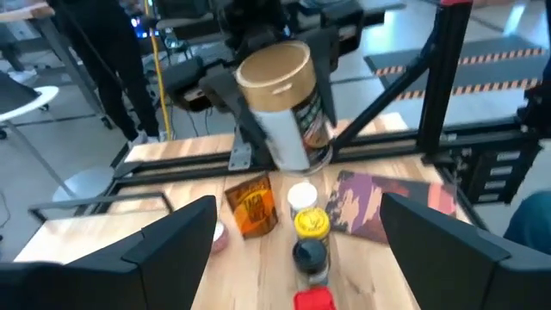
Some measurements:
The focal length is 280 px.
distance from camera to the orange-labelled packet seen at [250, 196] in cm? 46.7
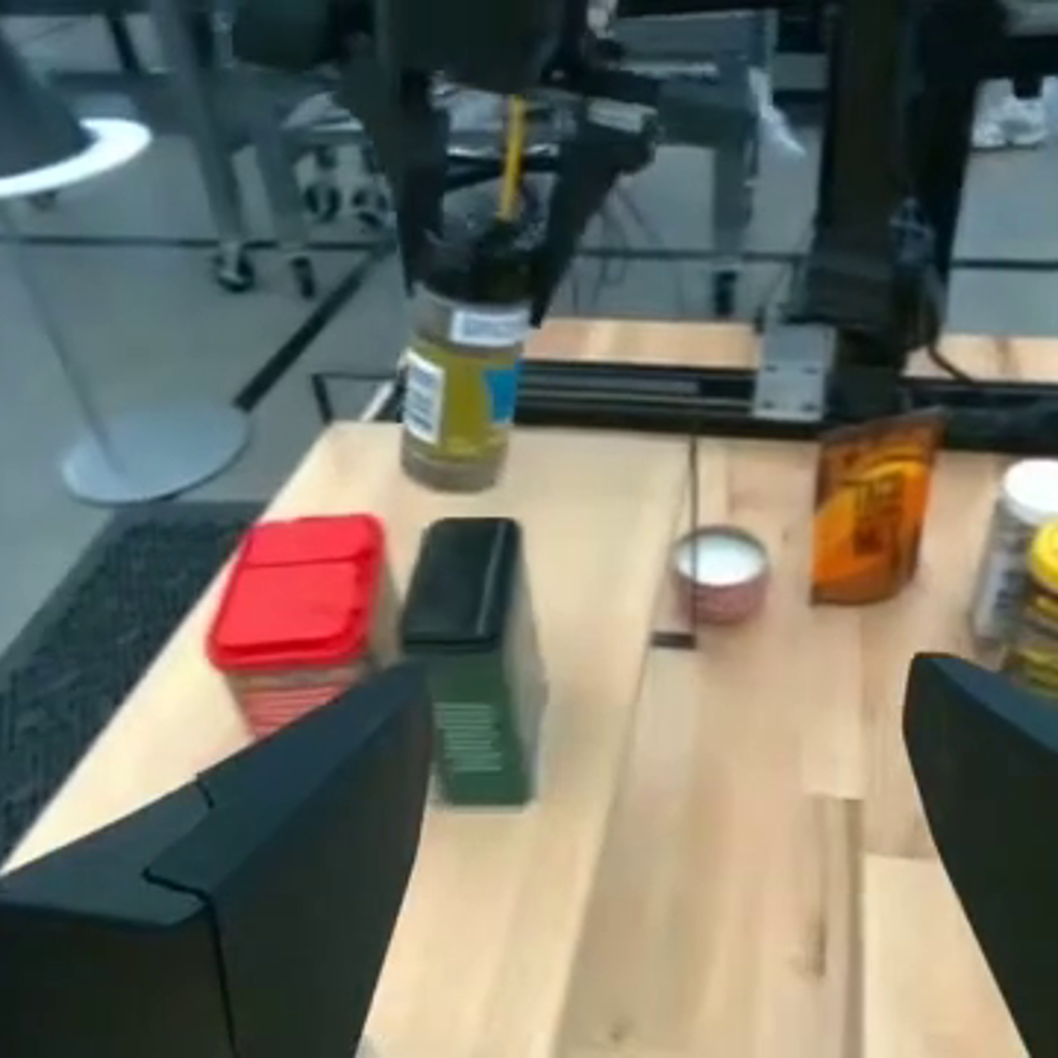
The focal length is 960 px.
distance from camera to the black lid seen at [462, 586] in cm? 29.0
